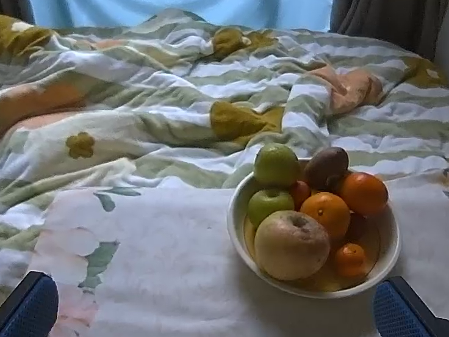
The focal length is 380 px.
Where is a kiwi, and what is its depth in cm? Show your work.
Location: (326, 168)
Edges: (309, 185), (344, 151)
Size in the image = sqrt((344 - 309)^2 + (185 - 151)^2) = 49 px
True size: about 5.7 cm
Depth = focal length * true size / size in the image = 380 * 5.7 / 49 = 44.2 cm
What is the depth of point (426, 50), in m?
1.33
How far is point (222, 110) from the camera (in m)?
0.85
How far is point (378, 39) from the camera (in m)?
1.41
